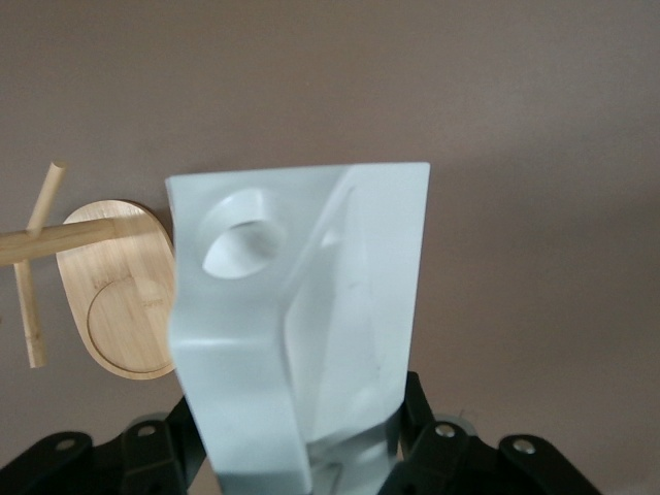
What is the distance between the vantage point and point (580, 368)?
0.519 metres

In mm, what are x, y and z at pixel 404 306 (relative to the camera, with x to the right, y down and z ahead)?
(27, 21, 152)

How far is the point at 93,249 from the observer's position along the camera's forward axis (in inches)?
17.83

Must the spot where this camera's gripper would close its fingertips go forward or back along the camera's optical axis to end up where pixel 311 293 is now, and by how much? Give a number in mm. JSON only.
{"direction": "back", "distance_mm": 36}

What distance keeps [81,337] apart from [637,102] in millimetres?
714

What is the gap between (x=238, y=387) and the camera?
99mm

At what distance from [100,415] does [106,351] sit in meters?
0.092

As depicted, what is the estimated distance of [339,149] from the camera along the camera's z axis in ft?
1.513

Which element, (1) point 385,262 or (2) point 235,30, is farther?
(2) point 235,30

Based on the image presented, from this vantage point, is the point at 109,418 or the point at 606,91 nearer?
the point at 606,91

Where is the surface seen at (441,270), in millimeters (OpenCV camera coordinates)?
(133, 23, 490)

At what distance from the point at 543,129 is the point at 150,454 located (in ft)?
1.678

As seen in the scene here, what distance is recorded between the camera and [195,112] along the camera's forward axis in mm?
447

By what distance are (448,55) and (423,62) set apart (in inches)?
1.16

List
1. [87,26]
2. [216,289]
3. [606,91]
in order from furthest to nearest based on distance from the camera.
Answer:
[606,91] → [87,26] → [216,289]

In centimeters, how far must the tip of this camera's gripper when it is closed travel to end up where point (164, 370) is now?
38.2

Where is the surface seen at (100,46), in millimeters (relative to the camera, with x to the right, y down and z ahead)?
(-253, -223, 431)

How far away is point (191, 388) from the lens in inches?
3.85

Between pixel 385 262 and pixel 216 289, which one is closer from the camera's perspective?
pixel 216 289

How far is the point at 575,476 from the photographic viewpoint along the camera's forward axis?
0.092 meters

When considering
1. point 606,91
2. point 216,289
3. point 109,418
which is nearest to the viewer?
point 216,289

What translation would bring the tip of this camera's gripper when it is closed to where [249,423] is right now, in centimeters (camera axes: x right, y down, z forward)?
(-1.2, -1.6, -5.8)

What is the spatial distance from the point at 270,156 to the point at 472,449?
1.318 feet

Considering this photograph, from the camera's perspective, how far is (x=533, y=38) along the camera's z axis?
1.481 ft

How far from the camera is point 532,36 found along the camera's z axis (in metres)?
0.451

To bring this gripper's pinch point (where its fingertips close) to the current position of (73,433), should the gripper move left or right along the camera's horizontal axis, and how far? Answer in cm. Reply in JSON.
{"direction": "left", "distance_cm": 6.0}

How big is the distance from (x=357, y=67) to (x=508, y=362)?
409 mm
